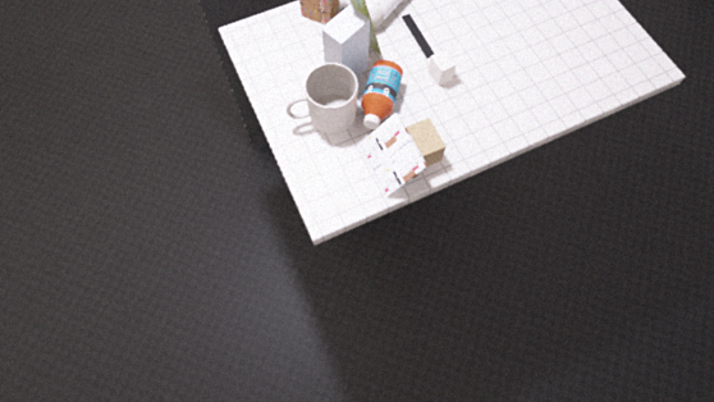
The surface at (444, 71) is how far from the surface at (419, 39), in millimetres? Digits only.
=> 126
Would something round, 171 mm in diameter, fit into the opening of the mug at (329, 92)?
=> no
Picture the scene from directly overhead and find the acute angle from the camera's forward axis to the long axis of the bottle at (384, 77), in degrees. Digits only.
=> 15
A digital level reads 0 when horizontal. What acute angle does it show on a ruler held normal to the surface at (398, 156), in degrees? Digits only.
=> 47
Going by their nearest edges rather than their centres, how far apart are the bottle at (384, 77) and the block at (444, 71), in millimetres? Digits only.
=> 59
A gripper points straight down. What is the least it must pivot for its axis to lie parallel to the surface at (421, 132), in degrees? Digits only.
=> 90
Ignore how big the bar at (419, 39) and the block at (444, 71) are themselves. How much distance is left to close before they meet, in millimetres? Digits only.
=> 27
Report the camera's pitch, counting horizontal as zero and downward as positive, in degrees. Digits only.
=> 68
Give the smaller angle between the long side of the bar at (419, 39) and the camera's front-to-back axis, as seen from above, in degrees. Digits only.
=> 25
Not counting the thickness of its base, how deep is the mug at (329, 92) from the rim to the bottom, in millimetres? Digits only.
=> 97
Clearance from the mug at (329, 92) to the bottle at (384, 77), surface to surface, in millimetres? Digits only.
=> 8
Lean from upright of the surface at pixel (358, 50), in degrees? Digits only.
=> 0
